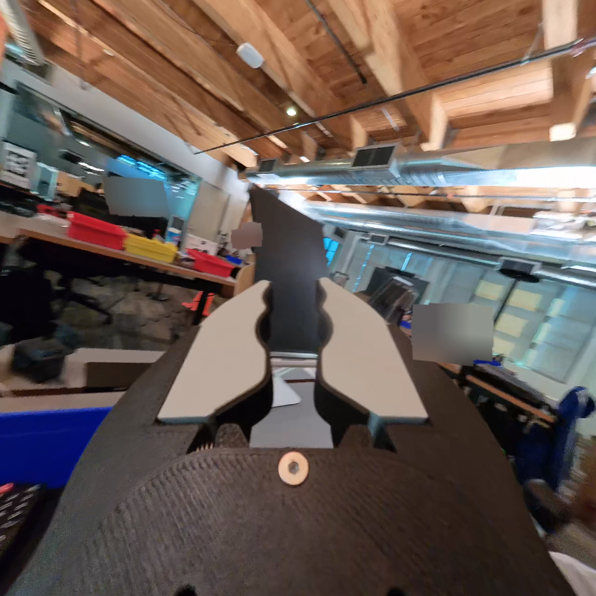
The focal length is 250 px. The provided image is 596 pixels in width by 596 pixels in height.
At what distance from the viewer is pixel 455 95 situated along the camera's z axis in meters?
2.77

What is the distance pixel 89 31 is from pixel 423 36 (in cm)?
458.8

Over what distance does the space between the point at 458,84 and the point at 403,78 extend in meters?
0.66

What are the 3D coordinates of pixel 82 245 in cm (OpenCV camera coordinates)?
(-116.1, -28.3, 134.5)

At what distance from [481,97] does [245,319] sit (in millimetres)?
3903

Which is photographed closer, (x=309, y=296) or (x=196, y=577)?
(x=196, y=577)

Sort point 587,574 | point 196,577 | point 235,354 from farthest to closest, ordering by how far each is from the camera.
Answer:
point 587,574, point 235,354, point 196,577

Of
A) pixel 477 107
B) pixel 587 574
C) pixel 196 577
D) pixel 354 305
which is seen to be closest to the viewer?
pixel 196 577

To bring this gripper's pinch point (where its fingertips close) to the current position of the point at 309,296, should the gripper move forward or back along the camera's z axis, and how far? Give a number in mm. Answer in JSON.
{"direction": "forward", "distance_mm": 559}

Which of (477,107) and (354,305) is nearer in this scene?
(354,305)

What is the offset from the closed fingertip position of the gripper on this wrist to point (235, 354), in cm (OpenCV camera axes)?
(-1.9, 2.8, -6.4)

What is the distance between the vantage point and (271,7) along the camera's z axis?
8.514 feet

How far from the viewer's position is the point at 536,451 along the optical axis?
64.95 inches

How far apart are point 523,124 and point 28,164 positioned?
4.63m

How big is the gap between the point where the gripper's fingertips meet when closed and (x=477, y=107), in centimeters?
398.4

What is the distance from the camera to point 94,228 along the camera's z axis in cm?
140.3

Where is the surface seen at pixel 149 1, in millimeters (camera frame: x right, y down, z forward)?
(-1790, -3571, 3007)

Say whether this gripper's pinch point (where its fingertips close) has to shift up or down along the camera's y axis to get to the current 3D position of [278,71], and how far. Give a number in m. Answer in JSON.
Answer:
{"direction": "up", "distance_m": 2.672}

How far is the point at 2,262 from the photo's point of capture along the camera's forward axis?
4.677 feet

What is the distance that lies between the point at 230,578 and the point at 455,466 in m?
0.05

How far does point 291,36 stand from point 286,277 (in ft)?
11.87

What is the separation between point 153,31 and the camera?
10.236 ft

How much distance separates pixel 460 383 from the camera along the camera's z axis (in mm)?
1752

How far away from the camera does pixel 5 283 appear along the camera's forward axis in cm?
148.2

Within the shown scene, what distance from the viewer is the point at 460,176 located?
2697 mm

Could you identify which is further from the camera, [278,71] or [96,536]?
[278,71]

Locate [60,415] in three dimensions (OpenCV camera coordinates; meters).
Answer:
(-0.284, 0.140, 0.298)
